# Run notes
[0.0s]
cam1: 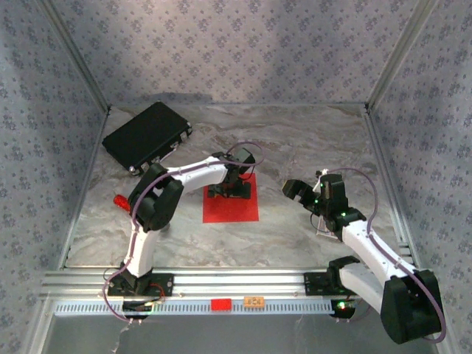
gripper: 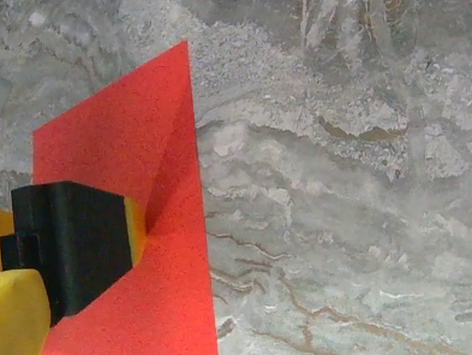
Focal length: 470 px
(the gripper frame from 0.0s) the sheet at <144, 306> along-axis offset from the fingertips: 121 millimeters.
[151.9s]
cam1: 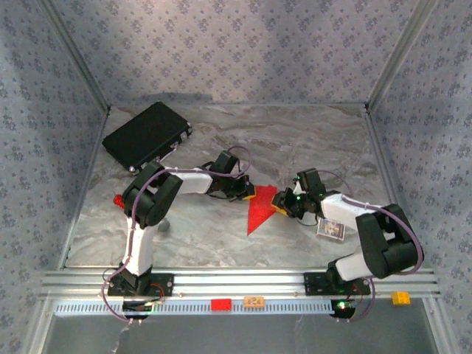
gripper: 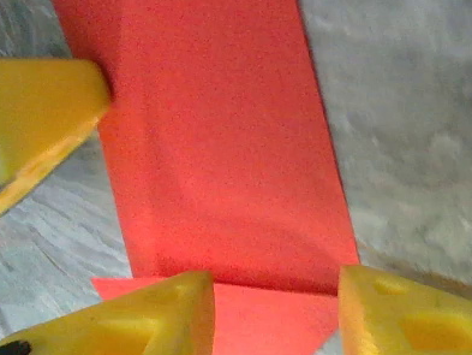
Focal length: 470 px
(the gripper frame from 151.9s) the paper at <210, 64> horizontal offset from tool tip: Left 16 millimeters.
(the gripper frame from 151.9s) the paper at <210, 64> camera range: 112 millimeters.
